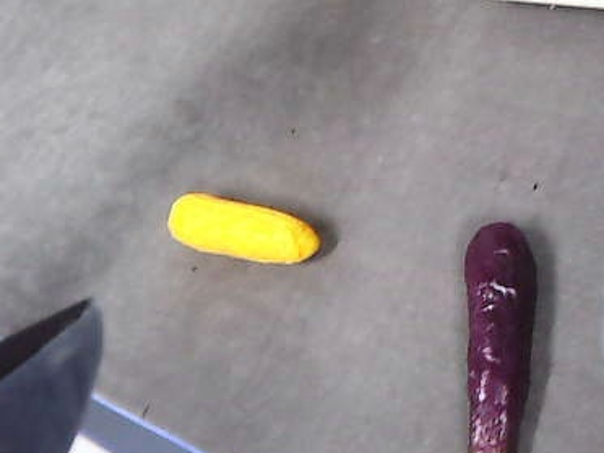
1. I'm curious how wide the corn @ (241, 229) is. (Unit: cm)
4.2
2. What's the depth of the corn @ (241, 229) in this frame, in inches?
21.2
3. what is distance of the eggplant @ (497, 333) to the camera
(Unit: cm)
43.1
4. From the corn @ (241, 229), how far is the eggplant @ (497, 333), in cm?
20.7
